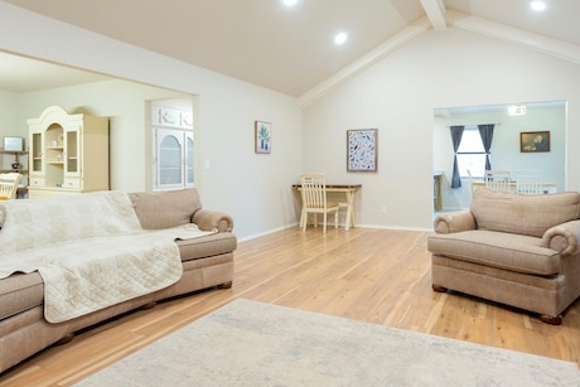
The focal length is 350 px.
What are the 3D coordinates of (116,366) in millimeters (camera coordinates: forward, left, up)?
(2095, 937, -940)

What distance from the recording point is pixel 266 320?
2.56 m

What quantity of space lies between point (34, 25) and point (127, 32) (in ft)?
2.48

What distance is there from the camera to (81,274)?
241 cm

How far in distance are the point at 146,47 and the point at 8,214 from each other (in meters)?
2.10

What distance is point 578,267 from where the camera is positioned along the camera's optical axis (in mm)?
2542

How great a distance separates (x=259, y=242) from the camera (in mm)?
5207

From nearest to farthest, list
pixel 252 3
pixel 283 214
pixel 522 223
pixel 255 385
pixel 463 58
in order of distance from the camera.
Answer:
pixel 255 385 < pixel 522 223 < pixel 252 3 < pixel 463 58 < pixel 283 214

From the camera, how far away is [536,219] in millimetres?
2796

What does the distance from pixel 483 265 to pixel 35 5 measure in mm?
4107

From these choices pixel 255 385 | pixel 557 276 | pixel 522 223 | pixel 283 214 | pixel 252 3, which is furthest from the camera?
pixel 283 214

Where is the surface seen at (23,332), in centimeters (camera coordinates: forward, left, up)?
(214, 145, -75)

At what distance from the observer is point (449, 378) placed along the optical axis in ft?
5.81

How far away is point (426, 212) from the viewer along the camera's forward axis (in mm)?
5659

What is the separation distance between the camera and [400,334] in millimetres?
2253

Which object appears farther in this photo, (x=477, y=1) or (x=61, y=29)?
(x=477, y=1)

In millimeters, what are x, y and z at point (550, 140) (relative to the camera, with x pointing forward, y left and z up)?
(7064, -5714, 1164)

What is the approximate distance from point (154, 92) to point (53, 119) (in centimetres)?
199

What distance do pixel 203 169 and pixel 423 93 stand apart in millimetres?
3682

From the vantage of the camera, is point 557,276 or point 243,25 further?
point 243,25

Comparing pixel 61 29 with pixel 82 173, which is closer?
pixel 61 29

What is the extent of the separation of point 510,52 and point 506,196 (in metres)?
3.03

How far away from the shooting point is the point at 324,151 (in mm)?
6559
